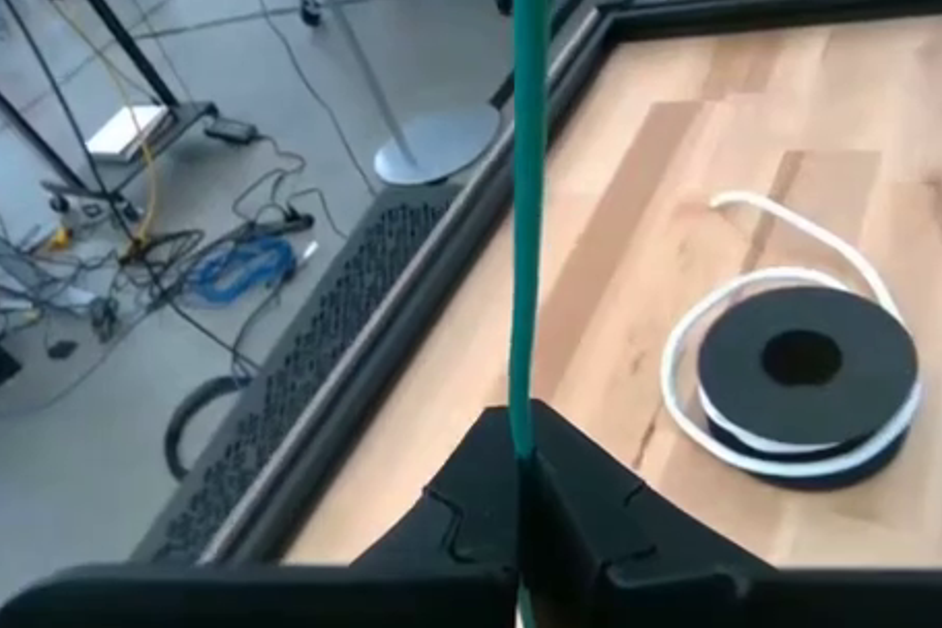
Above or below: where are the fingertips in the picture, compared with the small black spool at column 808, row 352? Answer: Below.
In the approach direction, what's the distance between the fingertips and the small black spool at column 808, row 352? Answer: 121 mm.
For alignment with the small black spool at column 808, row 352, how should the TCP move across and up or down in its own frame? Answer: Right 115 mm, down 34 mm.
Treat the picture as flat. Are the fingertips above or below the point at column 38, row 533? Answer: Above.
